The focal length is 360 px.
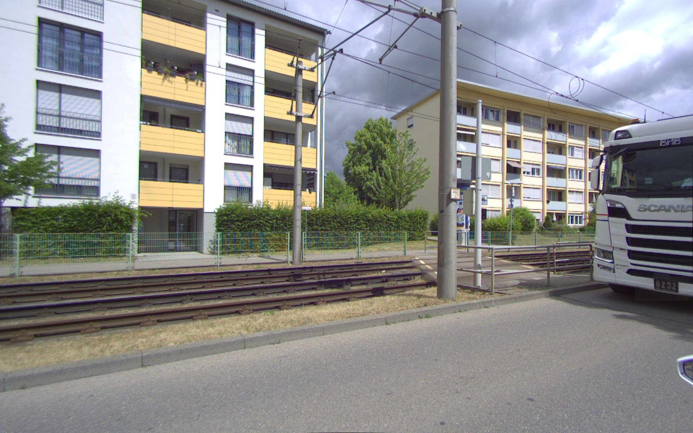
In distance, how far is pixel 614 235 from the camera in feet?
23.1

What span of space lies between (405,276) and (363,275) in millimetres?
1444

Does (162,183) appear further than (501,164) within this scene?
No

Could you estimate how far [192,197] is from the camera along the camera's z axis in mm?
19228

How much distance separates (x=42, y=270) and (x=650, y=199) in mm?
14149

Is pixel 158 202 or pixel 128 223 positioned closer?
pixel 128 223

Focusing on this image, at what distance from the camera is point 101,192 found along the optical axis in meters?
17.0

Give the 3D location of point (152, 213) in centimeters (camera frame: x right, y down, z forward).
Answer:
(-1107, -34, 2003)

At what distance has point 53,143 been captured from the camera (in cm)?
1621

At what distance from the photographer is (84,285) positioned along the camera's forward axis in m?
8.96

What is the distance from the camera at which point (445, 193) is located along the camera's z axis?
6601 mm

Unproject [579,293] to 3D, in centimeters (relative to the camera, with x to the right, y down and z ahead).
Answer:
(470, 146, 724)

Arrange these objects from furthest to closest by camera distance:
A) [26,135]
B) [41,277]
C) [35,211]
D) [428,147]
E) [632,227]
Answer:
[428,147], [26,135], [35,211], [41,277], [632,227]

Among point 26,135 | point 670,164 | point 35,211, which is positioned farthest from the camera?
point 26,135

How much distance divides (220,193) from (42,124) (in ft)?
26.7

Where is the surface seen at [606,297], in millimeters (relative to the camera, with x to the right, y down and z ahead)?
(5096, 1485, 7050)

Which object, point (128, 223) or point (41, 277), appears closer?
point (41, 277)

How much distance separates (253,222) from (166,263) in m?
6.67

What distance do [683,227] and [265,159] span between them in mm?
19023

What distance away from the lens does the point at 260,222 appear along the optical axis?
18.0m

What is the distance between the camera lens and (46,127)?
16.1 meters

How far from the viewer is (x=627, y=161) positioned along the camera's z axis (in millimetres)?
7738

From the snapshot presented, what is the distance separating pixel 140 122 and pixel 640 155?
20083 millimetres
